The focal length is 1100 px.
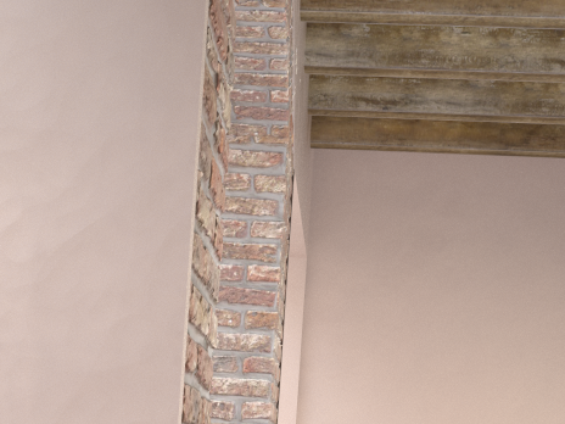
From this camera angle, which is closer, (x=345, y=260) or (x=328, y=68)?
(x=328, y=68)

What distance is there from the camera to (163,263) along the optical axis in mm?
1616

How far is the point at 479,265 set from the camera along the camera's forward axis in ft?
20.2

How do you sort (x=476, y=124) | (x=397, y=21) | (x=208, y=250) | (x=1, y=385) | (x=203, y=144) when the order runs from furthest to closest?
(x=476, y=124), (x=397, y=21), (x=208, y=250), (x=203, y=144), (x=1, y=385)

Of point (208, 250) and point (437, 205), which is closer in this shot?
point (208, 250)

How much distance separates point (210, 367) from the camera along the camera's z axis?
195 cm

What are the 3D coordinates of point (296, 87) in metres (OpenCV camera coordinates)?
(0.05, -0.43, 4.19)

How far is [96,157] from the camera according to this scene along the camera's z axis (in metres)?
1.66

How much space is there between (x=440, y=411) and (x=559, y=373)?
2.19 feet

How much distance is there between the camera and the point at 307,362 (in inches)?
240

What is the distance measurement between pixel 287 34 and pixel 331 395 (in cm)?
286

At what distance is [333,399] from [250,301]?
2356mm

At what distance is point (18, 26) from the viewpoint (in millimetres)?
1704

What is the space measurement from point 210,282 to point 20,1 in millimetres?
535

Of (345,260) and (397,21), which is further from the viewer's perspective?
(345,260)

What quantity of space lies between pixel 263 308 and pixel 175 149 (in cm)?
223

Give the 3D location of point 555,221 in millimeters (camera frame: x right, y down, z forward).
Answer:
(1479, 65, 6205)

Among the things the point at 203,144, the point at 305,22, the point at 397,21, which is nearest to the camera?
the point at 203,144

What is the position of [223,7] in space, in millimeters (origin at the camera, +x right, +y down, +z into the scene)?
(-102, -333, 1986)

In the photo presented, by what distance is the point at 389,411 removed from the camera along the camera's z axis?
19.8 ft

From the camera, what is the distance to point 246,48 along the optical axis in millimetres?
3635

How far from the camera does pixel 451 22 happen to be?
416cm

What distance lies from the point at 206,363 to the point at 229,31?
59 centimetres
